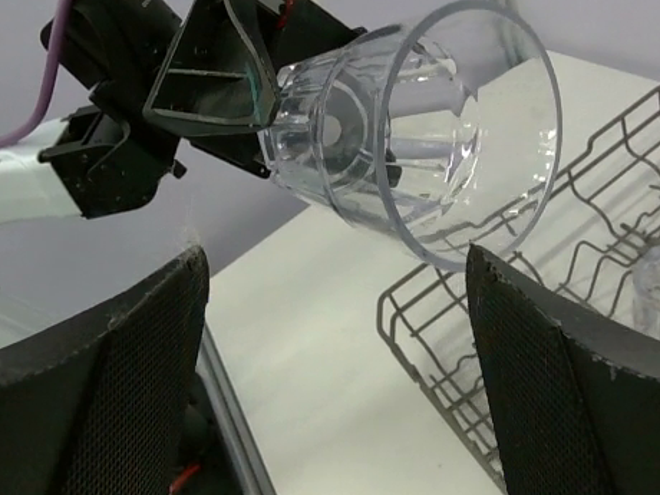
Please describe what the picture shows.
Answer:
Seen between two dark gripper fingers, another black robotic gripper holds a transparent cup over a white table with a metal wire rack on it.
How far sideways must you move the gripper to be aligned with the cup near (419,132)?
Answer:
3.1cm right
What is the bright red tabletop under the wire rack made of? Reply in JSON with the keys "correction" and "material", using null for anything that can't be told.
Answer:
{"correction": "The tabletop is white, not bright red.", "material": null}
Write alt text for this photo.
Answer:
A robot gripper holds a clear cup above a white surface beside a wire rack.
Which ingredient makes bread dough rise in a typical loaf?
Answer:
Yeast
